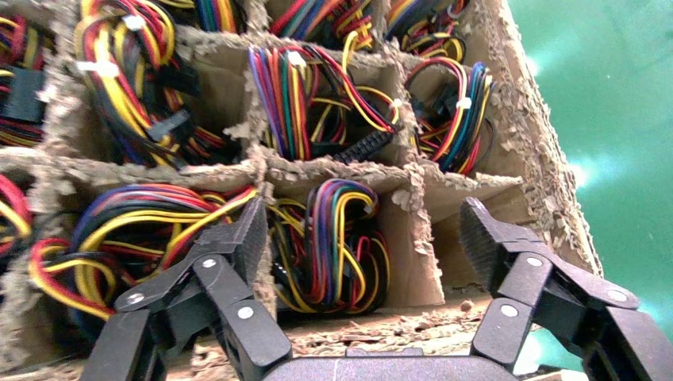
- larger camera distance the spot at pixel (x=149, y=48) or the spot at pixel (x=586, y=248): spot at pixel (x=586, y=248)
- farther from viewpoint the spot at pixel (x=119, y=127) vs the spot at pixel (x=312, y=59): spot at pixel (x=312, y=59)
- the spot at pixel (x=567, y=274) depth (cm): 10.0
